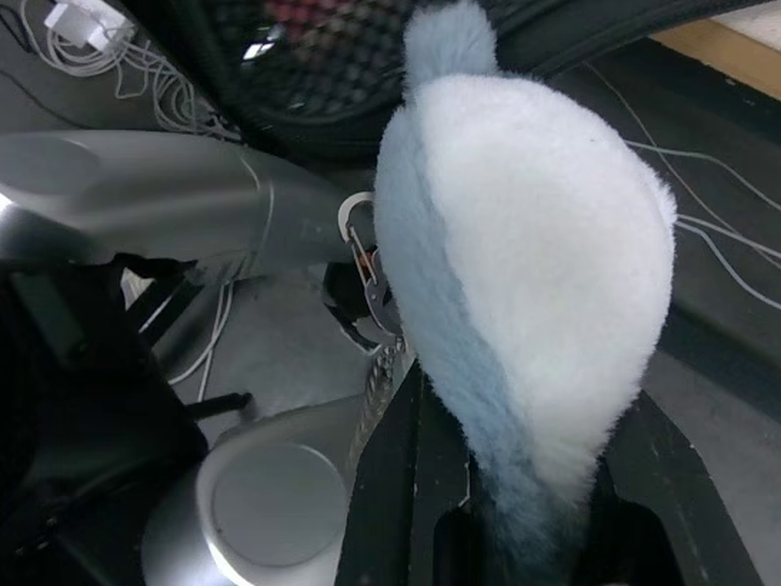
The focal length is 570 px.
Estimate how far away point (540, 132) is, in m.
0.070
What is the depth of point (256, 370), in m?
1.212
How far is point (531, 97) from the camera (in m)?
0.073
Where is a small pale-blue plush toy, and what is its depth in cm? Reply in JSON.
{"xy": [526, 226], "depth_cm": 6.6}
